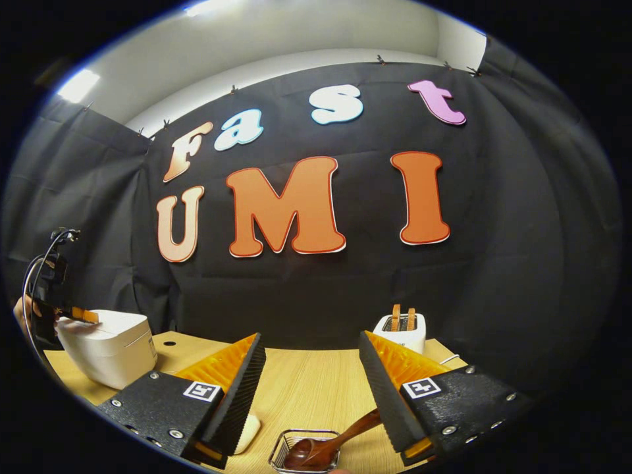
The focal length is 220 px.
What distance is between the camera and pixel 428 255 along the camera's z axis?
0.532 meters

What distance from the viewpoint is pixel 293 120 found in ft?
2.091

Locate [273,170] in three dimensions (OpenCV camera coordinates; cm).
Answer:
(-13.1, -23.7, 62.2)

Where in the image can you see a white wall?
(280,33)

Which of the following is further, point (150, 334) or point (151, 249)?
point (151, 249)

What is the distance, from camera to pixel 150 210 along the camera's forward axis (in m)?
0.783

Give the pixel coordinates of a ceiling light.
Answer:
[76, 85]

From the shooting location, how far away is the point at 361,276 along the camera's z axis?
56.6 cm

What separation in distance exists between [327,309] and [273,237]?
0.285 metres

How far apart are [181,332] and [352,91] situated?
4.322 ft

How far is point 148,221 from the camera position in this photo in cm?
77.8

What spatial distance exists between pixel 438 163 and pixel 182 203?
0.918 meters

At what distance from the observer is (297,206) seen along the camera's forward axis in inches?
23.33

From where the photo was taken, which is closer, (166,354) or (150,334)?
(150,334)

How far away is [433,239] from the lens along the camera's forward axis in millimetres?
525

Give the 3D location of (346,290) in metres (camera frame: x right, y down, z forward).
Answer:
(0.087, 0.170, 0.573)

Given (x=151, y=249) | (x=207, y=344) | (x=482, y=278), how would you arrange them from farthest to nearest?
(x=151, y=249)
(x=207, y=344)
(x=482, y=278)

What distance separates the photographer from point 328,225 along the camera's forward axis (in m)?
0.576

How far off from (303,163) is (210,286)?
55.9 centimetres

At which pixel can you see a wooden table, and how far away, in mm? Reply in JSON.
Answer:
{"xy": [306, 388], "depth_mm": 382}
